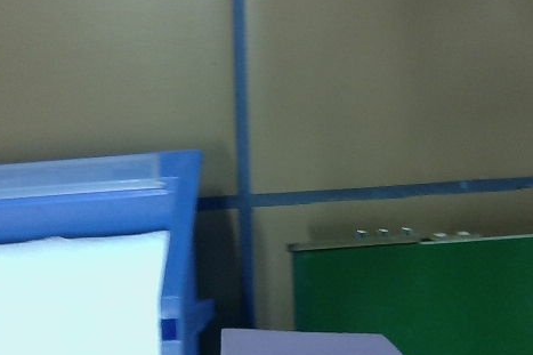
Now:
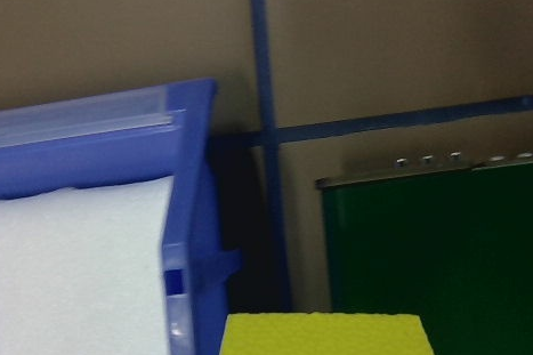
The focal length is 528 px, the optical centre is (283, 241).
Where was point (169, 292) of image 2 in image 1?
[164, 339]
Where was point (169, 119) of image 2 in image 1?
[163, 184]
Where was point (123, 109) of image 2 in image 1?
[120, 171]
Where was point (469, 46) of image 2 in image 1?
[419, 136]
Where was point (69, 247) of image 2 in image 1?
[54, 291]
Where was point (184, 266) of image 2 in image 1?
[178, 316]
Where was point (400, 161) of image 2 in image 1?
[360, 232]
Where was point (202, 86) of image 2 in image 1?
[192, 156]
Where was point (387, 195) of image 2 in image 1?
[349, 261]
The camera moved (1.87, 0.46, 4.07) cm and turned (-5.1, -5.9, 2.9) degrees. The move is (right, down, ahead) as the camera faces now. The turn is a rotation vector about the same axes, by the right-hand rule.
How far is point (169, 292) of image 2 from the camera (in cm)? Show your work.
Same point in image 1: (164, 339)
Lens distortion: small
Without the rotation = (164, 339) rotated by (5.1, 5.9, -2.9) degrees = (225, 294)
Disparity in x = 225 - 169 = 56 px
Pixels from centre = 225 - 283 = -58 px
Depth = (focal length * move right - pixels from centre * move ahead) / disparity = (528 * 1.87 - (-58) * 4.07) / 56 = (987.36 - (-236.06)) / 56 = 1223.42 / 56 = 21.8 cm
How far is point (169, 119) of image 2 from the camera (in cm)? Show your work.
Same point in image 1: (163, 184)
Lens distortion: small
Without the rotation = (163, 184) rotated by (5.1, 5.9, -2.9) degrees = (214, 142)
Disparity in x = 214 - 169 = 45 px
Pixels from centre = 214 - 283 = -69 px
Depth = (focal length * move right - pixels from centre * move ahead) / disparity = (528 * 1.87 - (-69) * 4.07) / 45 = (987.36 - (-280.83)) / 45 = 1268.19 / 45 = 28.2 cm
